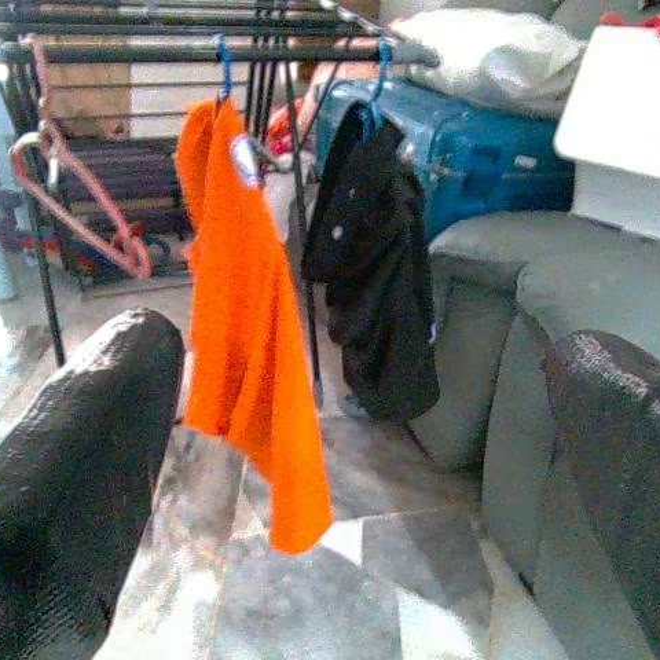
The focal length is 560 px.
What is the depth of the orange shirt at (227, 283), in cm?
66.0
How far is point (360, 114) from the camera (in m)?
0.734
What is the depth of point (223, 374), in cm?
68.1
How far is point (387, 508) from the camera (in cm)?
104.8
